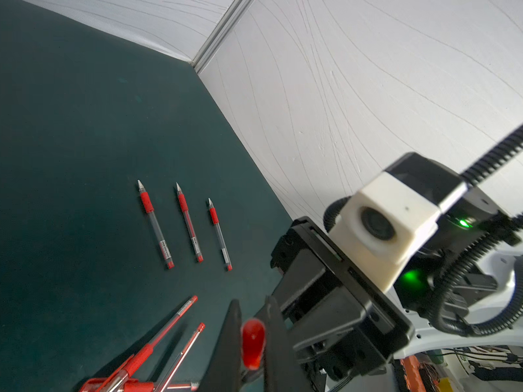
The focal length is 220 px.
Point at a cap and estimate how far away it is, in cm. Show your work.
Pixel: (253, 342)
Edge pixels: (253, 318), (253, 370)
Apparent size = 370 - 318 = 52 px
Actual size ≈ 1.9 cm
Distance = focal length × actual size / apparent size = 220 × 1.9 / 52 = 8.0 cm
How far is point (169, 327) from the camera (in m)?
0.27
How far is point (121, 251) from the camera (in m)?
0.28
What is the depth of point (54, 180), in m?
0.26
